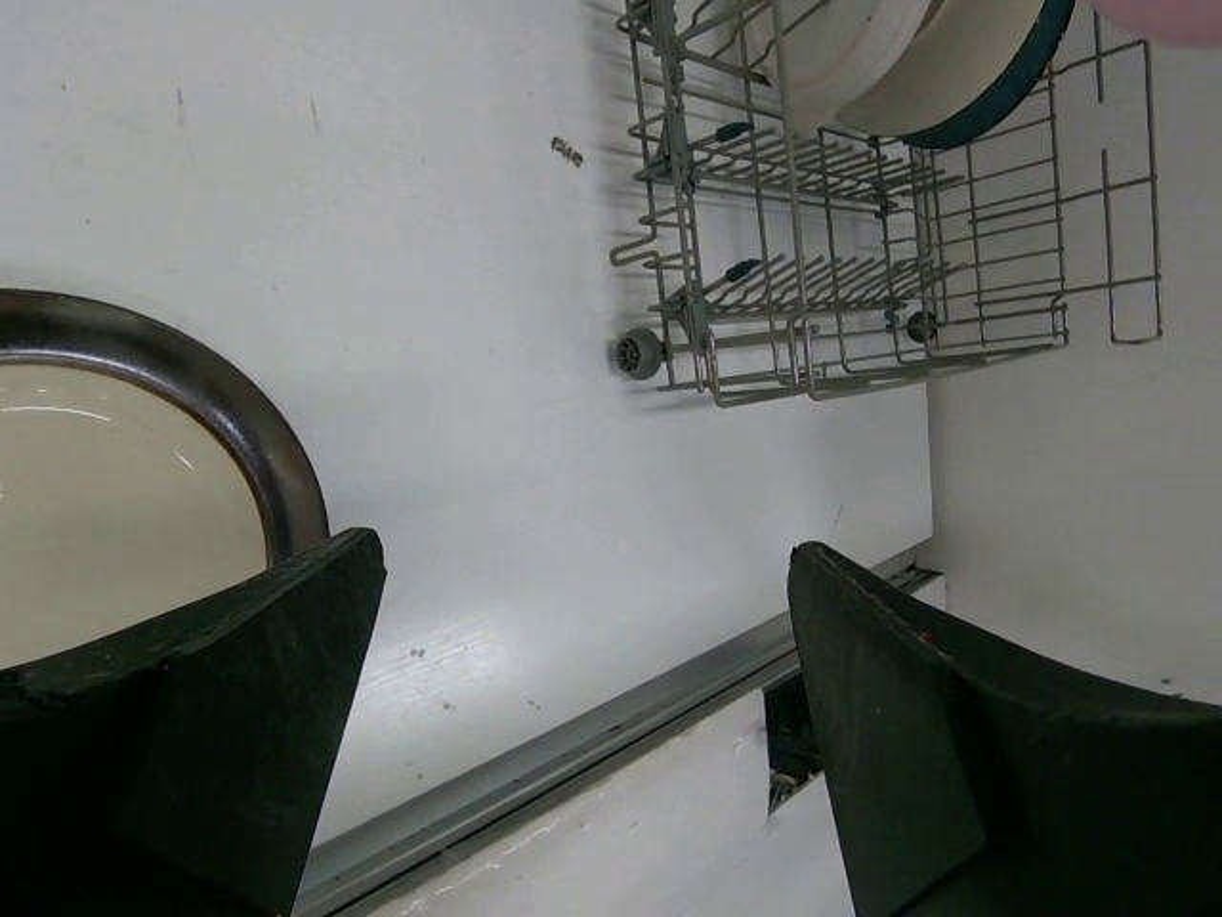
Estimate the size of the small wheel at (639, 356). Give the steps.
Real size ≈ 3.4 cm
Opposite edges: (639, 329), (639, 379)
Size in pixels = 379 − 329 = 50 px
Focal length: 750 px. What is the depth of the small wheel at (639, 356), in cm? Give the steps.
Depth = focal length × real size ÷ size in pixels = 750 × 3.4 ÷ 50 = 51.0 cm
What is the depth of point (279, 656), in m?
0.106
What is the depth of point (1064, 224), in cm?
77.4
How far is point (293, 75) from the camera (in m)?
0.378
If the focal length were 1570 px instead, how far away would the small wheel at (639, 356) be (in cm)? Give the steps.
Depth = focal length × real size ÷ size in pixels = 1570 × 3.4 ÷ 50 = 106.8 cm
